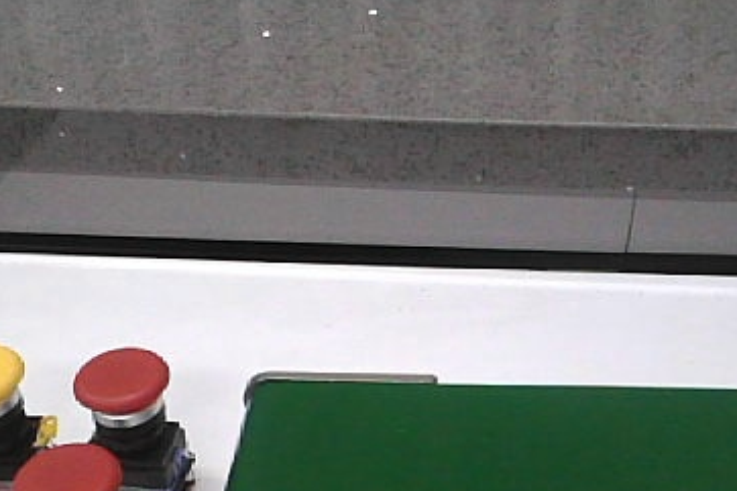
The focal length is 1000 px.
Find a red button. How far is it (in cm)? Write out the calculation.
Location: (125, 379)
Edges: (74, 382), (167, 382)
Apparent size = 167 - 74 = 93 px
True size ~ 3.7 cm
Depth = focal length * true size / apparent size = 1000 * 3.7 / 93 = 39.8 cm
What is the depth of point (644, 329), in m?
0.553
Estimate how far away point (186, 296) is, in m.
0.577
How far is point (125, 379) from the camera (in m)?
0.405
